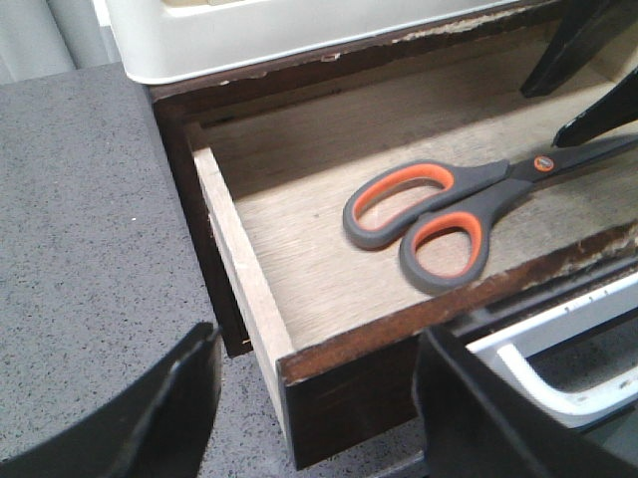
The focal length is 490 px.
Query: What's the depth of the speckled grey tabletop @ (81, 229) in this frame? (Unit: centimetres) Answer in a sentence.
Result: The camera is separated from the speckled grey tabletop @ (81, 229) by 45.2 cm.
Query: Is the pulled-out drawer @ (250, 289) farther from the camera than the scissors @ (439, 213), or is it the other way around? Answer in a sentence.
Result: Looking at the pulled-out drawer @ (250, 289) and the scissors @ (439, 213), the one further back is the scissors.
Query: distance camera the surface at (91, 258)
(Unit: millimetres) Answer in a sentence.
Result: The surface at (91, 258) sits 426 mm from the camera.
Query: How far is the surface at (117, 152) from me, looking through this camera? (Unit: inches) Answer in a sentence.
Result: From the lens, the surface at (117, 152) is about 21.1 in away.
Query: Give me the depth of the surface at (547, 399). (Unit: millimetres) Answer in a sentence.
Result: The surface at (547, 399) lies at roughly 161 mm from the camera.
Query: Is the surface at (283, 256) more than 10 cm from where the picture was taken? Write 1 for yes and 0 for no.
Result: 1
